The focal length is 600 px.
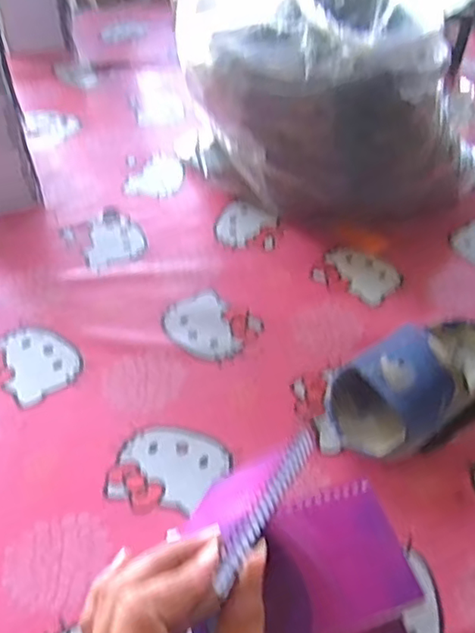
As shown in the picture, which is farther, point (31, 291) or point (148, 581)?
point (31, 291)

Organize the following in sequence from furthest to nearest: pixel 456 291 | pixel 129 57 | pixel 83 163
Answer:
pixel 129 57 > pixel 83 163 > pixel 456 291

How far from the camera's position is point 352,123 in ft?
1.831

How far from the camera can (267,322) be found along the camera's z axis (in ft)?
1.796

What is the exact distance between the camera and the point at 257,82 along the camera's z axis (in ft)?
1.847

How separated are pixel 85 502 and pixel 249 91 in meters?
0.392

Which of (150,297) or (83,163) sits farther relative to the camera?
(83,163)

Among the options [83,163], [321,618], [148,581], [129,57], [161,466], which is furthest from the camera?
[129,57]

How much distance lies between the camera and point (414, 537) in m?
0.410

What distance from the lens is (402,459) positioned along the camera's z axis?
1.478 feet

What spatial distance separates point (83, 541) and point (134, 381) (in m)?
0.136

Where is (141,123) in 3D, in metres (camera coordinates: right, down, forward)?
(-0.124, -0.250, 0.783)

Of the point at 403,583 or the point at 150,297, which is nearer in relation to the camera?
the point at 403,583

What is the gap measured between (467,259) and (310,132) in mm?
218

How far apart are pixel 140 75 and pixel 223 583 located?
79.3 cm

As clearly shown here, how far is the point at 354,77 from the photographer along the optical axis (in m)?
0.529

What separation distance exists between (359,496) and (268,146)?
35.0cm

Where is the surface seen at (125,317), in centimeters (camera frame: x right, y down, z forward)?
(-10.2, 0.1, 55.1)

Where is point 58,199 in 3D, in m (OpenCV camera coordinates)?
(-0.193, -0.127, 0.662)

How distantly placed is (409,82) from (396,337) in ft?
0.807

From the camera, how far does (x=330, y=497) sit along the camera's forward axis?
0.372 meters

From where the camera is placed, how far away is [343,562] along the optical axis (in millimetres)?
345

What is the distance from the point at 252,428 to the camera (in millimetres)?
471
